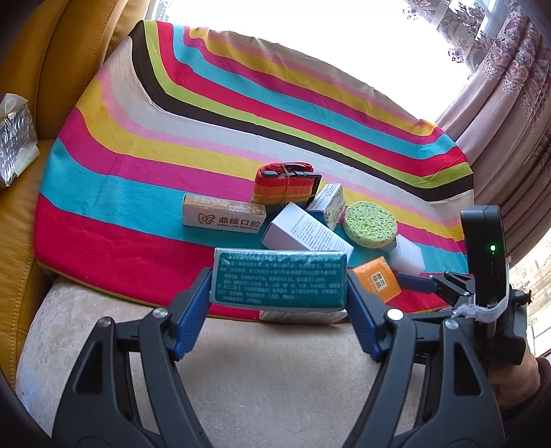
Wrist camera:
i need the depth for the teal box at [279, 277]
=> 9.9 cm
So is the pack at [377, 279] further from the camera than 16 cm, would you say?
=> yes
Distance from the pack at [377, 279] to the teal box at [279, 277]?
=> 15.3 cm
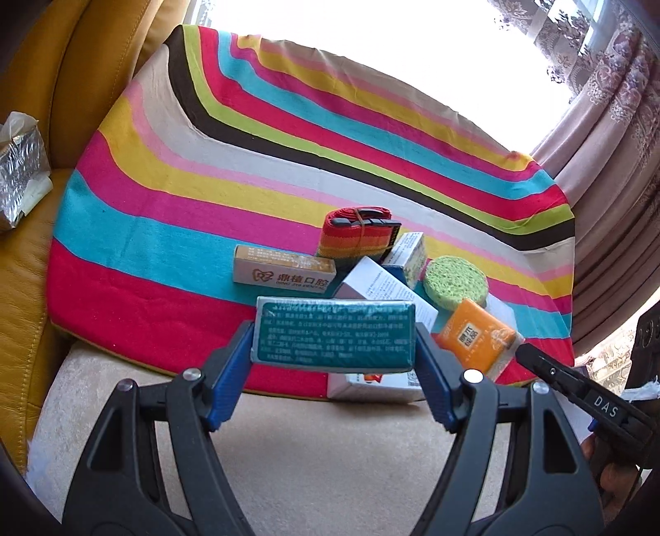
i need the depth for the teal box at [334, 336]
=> 9.8 cm
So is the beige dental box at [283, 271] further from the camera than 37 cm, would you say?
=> no
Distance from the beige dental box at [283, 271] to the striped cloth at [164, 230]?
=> 12.5 cm
